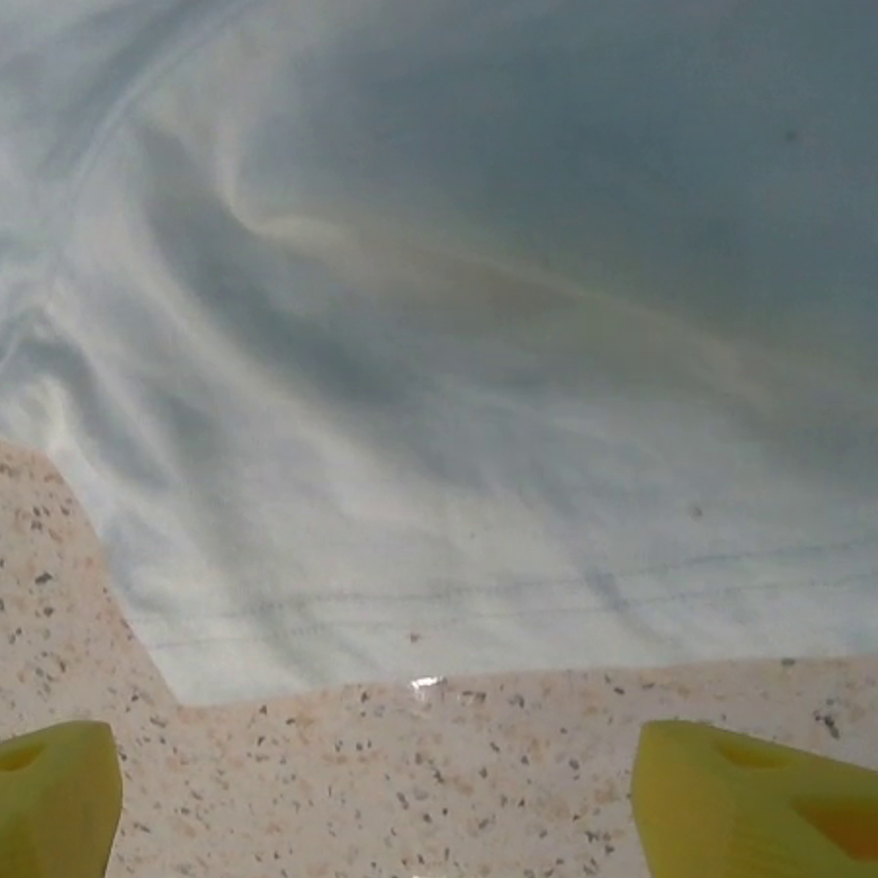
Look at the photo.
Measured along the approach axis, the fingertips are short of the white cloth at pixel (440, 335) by 70 millimetres.
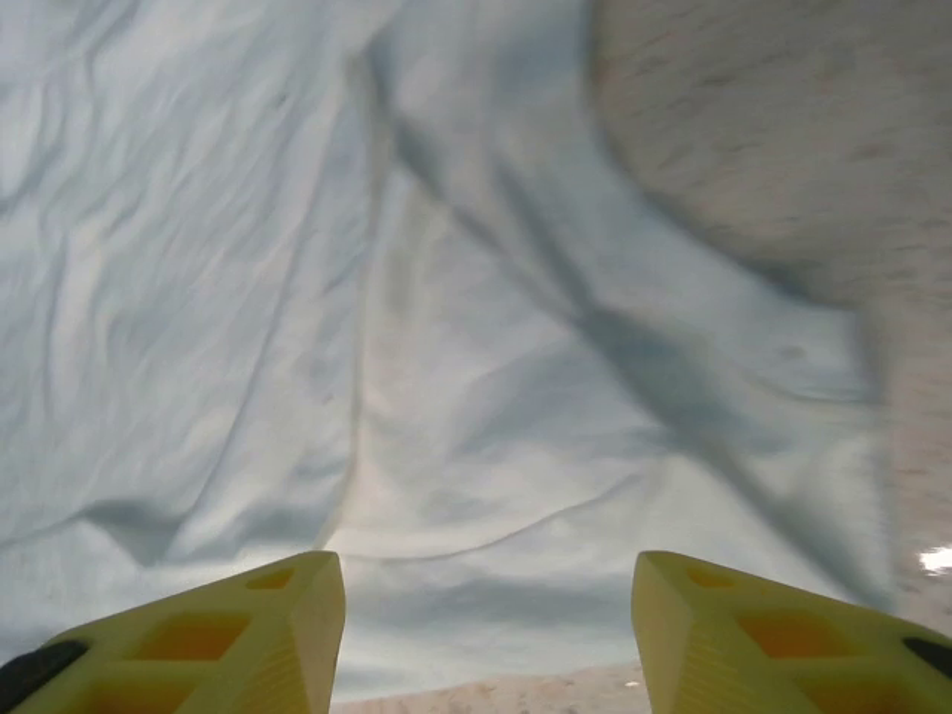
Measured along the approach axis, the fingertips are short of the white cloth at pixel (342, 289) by 142 millimetres.
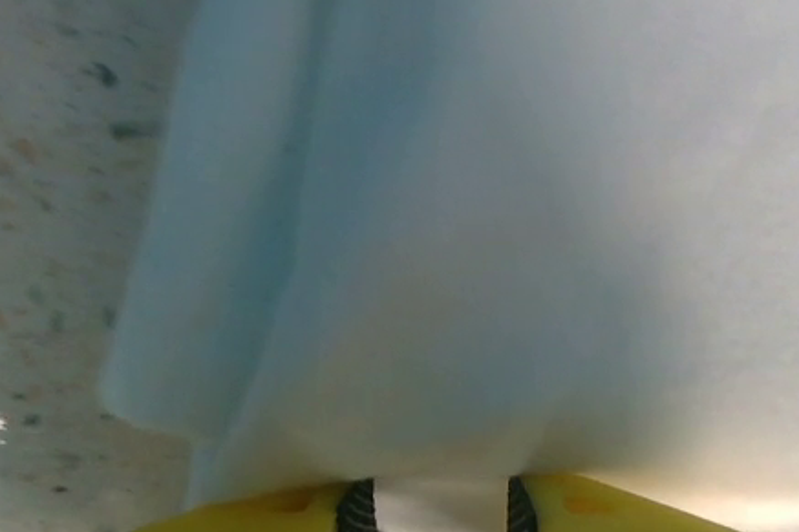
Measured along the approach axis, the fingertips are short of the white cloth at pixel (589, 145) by 14 millimetres.
